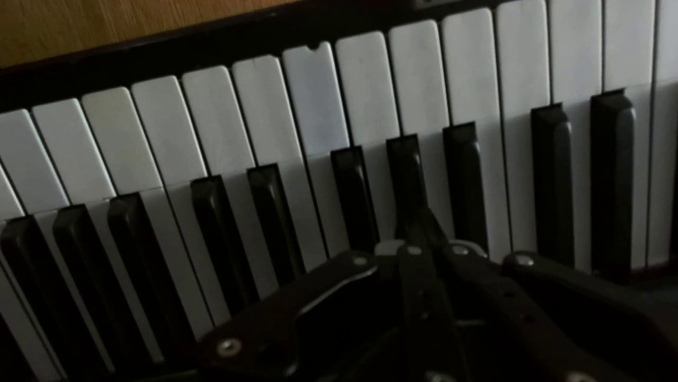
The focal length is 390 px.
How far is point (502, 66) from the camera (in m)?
0.176
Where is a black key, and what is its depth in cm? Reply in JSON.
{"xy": [347, 158], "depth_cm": 18.4}
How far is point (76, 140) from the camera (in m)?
0.182
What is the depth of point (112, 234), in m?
0.184
